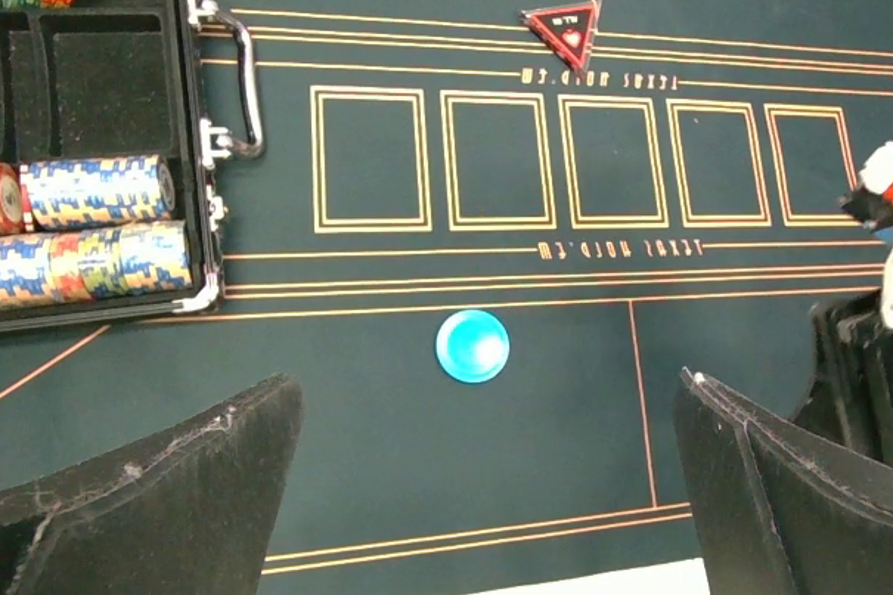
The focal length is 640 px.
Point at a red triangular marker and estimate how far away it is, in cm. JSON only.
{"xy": [564, 25], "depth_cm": 50.2}
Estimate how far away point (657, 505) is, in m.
0.452
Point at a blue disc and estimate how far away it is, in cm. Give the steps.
Location: (474, 343)
Opposite edges: (472, 310), (472, 383)
Apparent span = 383 − 310 = 73 px
True span ≈ 5.0 cm
Depth = focal length × true span / apparent span = 640 × 5.0 / 73 = 43.8 cm
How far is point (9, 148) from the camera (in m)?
0.383
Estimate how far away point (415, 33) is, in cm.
47.7
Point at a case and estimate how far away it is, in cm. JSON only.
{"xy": [34, 84], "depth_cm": 39.9}
